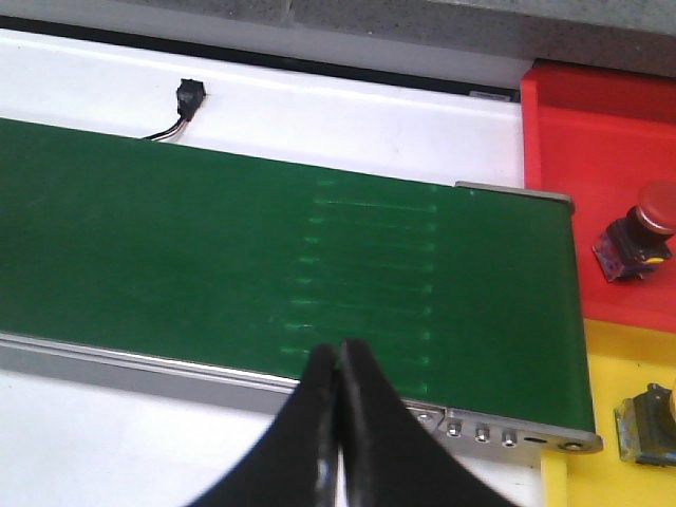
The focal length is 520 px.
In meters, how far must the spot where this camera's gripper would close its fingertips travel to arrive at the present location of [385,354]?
0.170

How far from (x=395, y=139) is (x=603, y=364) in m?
0.242

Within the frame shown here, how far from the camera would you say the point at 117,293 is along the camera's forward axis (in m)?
0.296

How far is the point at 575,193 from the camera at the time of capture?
1.430ft

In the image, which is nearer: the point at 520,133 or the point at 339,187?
the point at 339,187

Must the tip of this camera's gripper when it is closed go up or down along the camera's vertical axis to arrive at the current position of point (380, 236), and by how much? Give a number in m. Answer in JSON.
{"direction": "up", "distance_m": 0.035}

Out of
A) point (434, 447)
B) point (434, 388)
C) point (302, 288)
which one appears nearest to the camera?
point (434, 447)

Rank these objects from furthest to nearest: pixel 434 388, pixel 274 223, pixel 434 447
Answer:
pixel 274 223
pixel 434 388
pixel 434 447

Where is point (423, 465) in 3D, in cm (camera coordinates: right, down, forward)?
(1.1, 2.9, 6.8)

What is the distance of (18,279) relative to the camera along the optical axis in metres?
0.297

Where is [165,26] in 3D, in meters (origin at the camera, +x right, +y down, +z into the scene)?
(-0.163, -0.206, 0.504)

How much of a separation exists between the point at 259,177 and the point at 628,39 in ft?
1.038

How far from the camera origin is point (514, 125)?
0.480 metres

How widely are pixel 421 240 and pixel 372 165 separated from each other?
0.466 ft

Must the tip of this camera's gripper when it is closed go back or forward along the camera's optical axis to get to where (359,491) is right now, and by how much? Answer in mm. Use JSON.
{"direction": "back", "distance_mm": 52}

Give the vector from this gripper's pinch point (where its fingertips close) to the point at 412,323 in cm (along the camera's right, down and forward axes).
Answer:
(4.1, 1.4, 17.6)

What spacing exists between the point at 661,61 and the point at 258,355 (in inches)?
15.74

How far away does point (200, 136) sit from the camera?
458 millimetres

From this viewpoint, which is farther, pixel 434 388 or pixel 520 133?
pixel 520 133

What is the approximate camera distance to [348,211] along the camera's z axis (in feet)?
1.090

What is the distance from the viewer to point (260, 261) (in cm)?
31.1

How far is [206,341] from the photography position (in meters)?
0.282

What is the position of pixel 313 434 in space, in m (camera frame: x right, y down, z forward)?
(-0.003, 0.028, 0.077)

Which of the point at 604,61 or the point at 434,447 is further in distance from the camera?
the point at 604,61

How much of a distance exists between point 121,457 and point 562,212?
0.312m

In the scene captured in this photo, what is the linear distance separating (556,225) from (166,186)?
251mm

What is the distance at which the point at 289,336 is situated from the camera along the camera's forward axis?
0.285 metres
